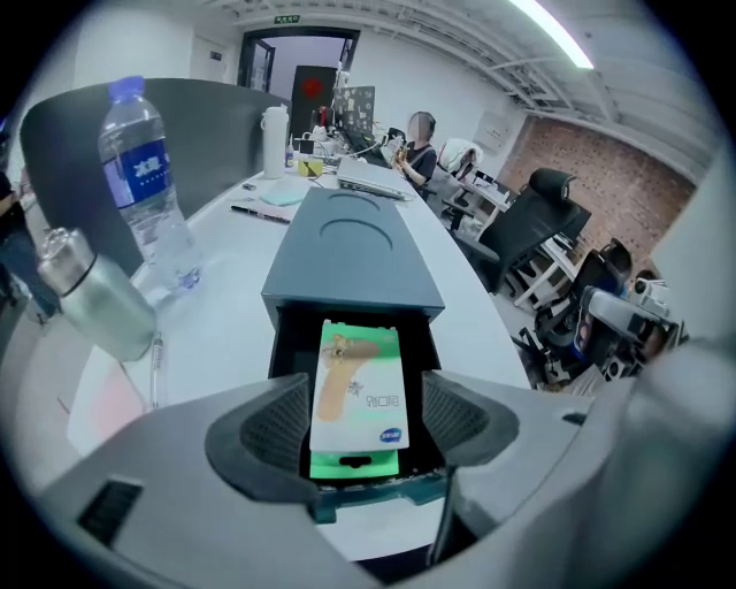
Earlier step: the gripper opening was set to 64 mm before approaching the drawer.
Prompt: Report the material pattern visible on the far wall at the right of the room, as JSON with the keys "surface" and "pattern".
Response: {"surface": "wall", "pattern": "brick"}

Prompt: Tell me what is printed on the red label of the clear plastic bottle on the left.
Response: The label on that bottle is blue, not red, and it has white lettering.

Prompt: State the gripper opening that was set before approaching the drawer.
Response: 64 mm

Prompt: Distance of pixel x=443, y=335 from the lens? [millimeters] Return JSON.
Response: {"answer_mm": 213}

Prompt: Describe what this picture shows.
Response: A gripper's two dark jaws are in front of an open drawer holding a green and white package, on a white desk with bottles and pens in an office.

